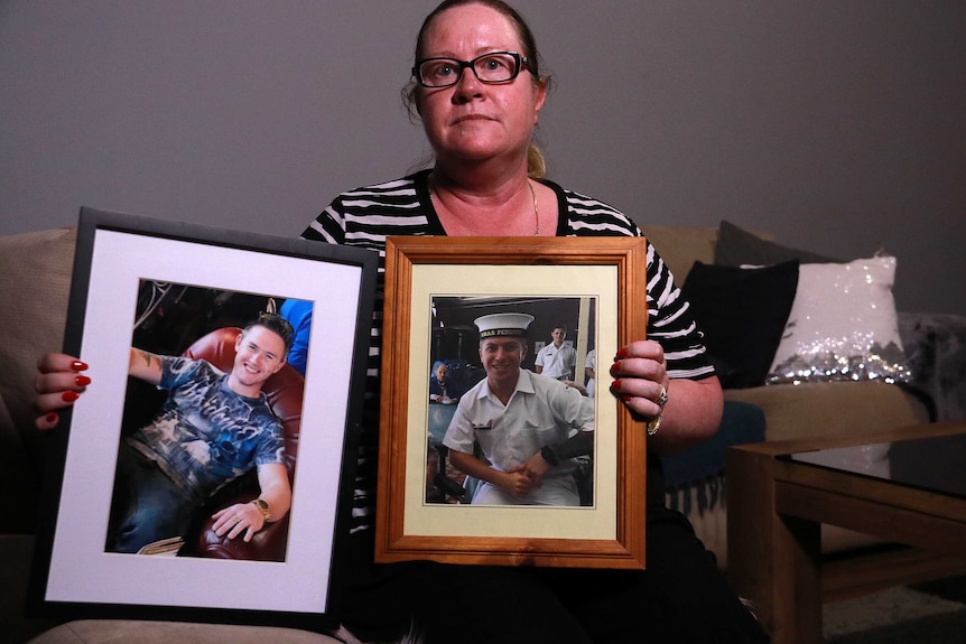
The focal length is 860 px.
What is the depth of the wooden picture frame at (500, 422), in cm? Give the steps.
Edges: (513, 238), (513, 566)
Actual span ≈ 35.3 cm
Apparent span = 566 - 238 = 328 px
Depth = focal length × actual span / apparent span = 860 × 35.3 / 328 = 92.6 cm
